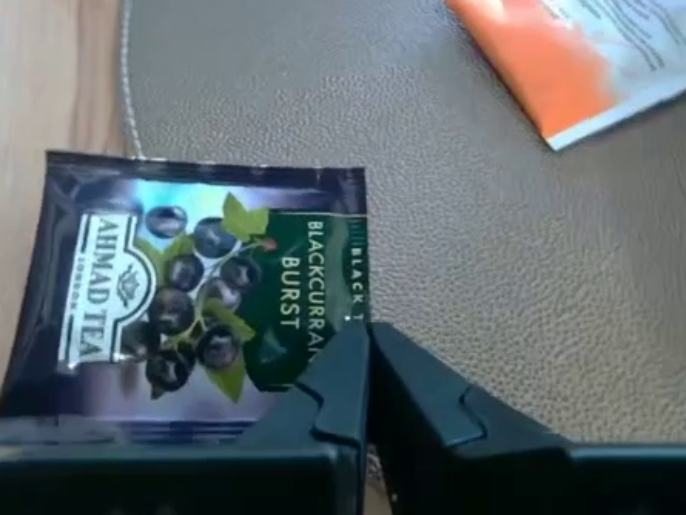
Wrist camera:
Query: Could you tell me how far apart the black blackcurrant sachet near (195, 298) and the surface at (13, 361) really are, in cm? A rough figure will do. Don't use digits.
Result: Four centimetres.
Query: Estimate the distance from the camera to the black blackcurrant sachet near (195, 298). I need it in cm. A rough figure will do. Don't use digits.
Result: Eleven centimetres.
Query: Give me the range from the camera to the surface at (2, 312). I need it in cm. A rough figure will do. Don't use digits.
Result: Twelve centimetres.
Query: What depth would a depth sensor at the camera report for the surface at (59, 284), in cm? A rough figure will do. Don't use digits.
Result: Ten centimetres.
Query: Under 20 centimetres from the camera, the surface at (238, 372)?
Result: Yes.
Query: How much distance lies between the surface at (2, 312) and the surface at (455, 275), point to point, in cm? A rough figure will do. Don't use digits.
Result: Eleven centimetres.
